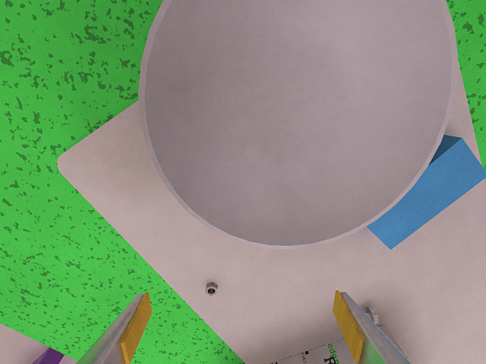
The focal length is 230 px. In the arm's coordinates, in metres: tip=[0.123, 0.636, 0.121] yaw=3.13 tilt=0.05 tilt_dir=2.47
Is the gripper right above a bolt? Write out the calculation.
Bolt: at (372, 314)
Going straight down, the gripper lands at: (238, 229)
Error right in the picture: about 0.120 m
Error up in the picture: about -0.086 m
Picture right, in the arm's axes = (cos(yaw), sin(yaw)) = (cos(3.13), sin(3.13)) = (-1.000, 0.012)
Picture up, in the arm's axes = (-sin(yaw), cos(yaw)) = (-0.012, -1.000)
Move = error right * picture right + error up * picture up = 0.120 * (-1.000, 0.012) + (-0.086) * (-0.012, -1.000) = (-0.119, 0.087) m
Goal = tip + move = (0.123, 0.636) + (-0.119, 0.087) = (0.004, 0.723) m
Distance to move = sqrt((-0.119)^2 + 0.087^2) = 0.147 m
Lined up (within 0.02 m)? 0.147 >= 0.02, so no
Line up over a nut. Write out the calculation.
Nut: at (211, 290)
Going straight down, the gripper lands at: (238, 229)
Error right in the picture: about -0.024 m
Error up in the picture: about -0.060 m
Picture right, in the arm's axes = (cos(yaw), sin(yaw)) = (cos(3.13), sin(3.13)) = (-1.000, 0.012)
Picture up, in the arm's axes = (-sin(yaw), cos(yaw)) = (-0.012, -1.000)
Move = error right * picture right + error up * picture up = -0.024 * (-1.000, 0.012) + (-0.060) * (-0.012, -1.000) = (0.025, 0.060) m
Goal = tip + move = (0.123, 0.636) + (0.025, 0.060) = (0.148, 0.696) m
Distance to move = sqrt(0.025^2 + 0.060^2) = 0.065 m
Lined up before the move (within 0.02 m)? 0.065 >= 0.02, so no
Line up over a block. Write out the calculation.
Block: at (431, 191)
Going straight down, the gripper lands at: (238, 229)
Error right in the picture: about 0.127 m
Error up in the picture: about 0.040 m
Picture right, in the arm's axes = (cos(yaw), sin(yaw)) = (cos(3.13), sin(3.13)) = (-1.000, 0.012)
Picture up, in the arm's axes = (-sin(yaw), cos(yaw)) = (-0.012, -1.000)
Move = error right * picture right + error up * picture up = 0.127 * (-1.000, 0.012) + 0.040 * (-0.012, -1.000) = (-0.127, -0.038) m
Goal = tip + move = (0.123, 0.636) + (-0.127, -0.038) = (-0.004, 0.598) m
Distance to move = sqrt((-0.127)^2 + (-0.038)^2) = 0.133 m
Lined up before the move (within 0.02 m)? 0.133 >= 0.02, so no
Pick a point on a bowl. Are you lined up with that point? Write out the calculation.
Bowl: at (295, 111)
Going straight down, the gripper lands at: (238, 229)
Error right in the picture: about 0.038 m
Error up in the picture: about 0.090 m
Picture right, in the arm's axes = (cos(yaw), sin(yaw)) = (cos(3.13), sin(3.13)) = (-1.000, 0.012)
Picture up, in the arm's axes = (-sin(yaw), cos(yaw)) = (-0.012, -1.000)
Move = error right * picture right + error up * picture up = 0.038 * (-1.000, 0.012) + 0.090 * (-0.012, -1.000) = (-0.039, -0.090) m
Goal = tip + move = (0.123, 0.636) + (-0.039, -0.090) = (0.084, 0.546) m
Distance to move = sqrt((-0.039)^2 + (-0.090)^2) = 0.098 m
Lined up (within 0.02 m)? 0.098 >= 0.02, so no
